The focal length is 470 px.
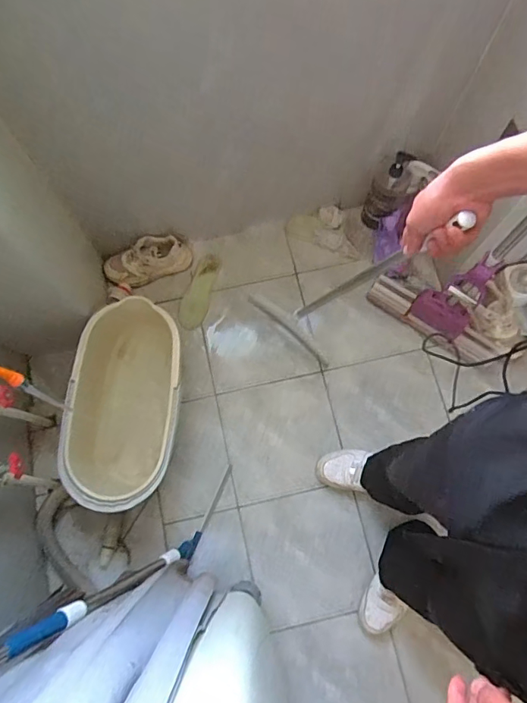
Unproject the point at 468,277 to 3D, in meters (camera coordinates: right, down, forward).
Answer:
(0.438, -0.157, 1.011)

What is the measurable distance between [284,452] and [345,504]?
0.198 metres

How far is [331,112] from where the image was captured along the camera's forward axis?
1156mm

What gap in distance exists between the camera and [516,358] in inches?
49.42

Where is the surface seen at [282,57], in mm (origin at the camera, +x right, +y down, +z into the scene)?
(40, -623, 1002)

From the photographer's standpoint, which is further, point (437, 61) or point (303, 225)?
point (303, 225)

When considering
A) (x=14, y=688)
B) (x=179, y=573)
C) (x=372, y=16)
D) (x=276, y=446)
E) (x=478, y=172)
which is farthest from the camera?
(x=276, y=446)

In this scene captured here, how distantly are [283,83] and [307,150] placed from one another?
0.624 ft

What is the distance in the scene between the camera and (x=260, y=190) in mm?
1274

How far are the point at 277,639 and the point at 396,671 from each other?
28.4 cm

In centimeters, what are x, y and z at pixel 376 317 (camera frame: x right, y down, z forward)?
(31.5, -9.5, 131.7)

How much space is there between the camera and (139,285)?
1.330 metres

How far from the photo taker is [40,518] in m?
1.146

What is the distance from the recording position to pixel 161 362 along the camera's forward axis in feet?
4.109

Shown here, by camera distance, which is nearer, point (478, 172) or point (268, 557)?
point (478, 172)

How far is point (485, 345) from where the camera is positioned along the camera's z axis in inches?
48.07

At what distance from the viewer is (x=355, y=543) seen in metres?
1.165

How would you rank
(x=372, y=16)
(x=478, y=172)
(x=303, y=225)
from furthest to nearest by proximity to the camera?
(x=303, y=225) > (x=372, y=16) > (x=478, y=172)

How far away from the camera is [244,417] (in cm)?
125.2

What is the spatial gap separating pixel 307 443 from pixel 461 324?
49.0 centimetres

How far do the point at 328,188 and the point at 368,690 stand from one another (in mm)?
1260

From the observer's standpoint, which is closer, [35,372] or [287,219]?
[35,372]

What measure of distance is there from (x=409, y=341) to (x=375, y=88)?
0.634m
